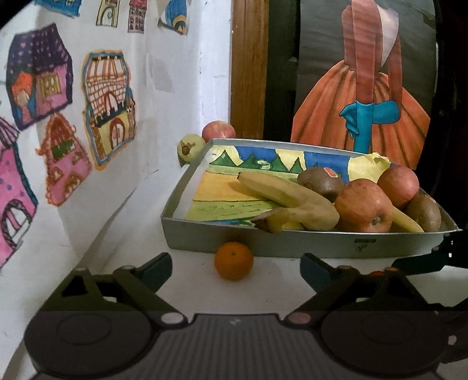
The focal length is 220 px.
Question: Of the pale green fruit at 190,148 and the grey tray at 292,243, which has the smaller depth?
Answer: the grey tray

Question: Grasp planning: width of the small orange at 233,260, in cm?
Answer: 3.1 cm

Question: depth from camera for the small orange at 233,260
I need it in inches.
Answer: 6.2 in

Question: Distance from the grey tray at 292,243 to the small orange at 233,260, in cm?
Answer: 5.2 cm

